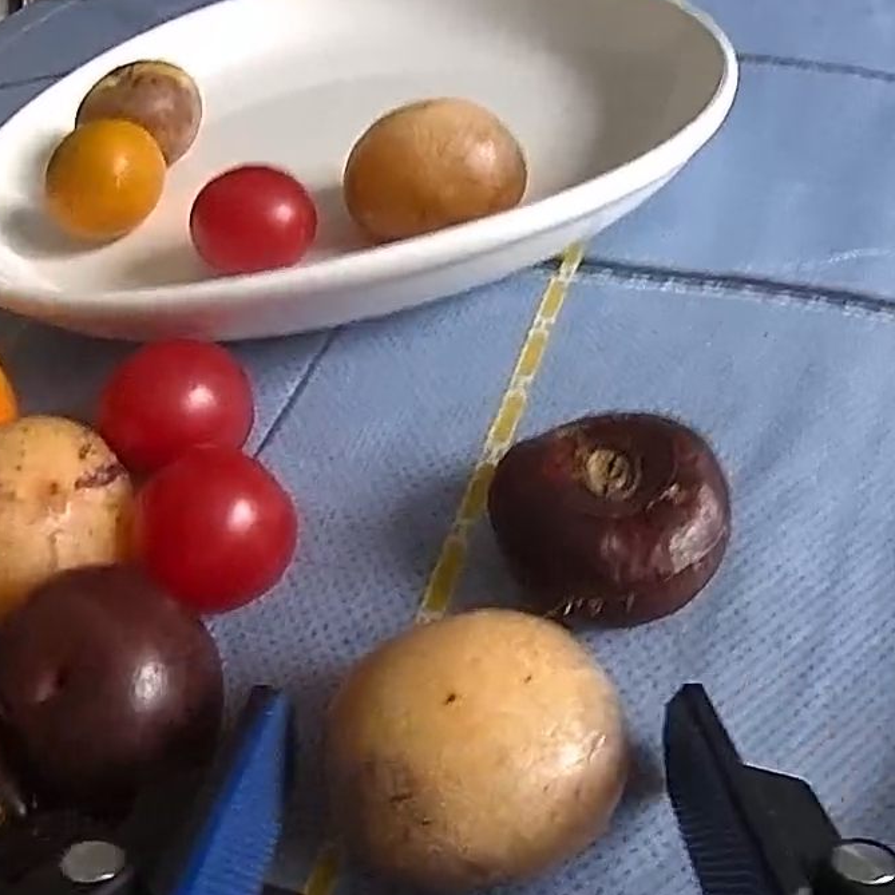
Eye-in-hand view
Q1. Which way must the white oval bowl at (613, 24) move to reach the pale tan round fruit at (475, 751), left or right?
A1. left

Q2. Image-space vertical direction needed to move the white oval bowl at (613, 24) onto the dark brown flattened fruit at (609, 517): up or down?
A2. down

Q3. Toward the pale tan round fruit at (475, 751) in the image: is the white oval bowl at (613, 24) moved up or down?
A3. down

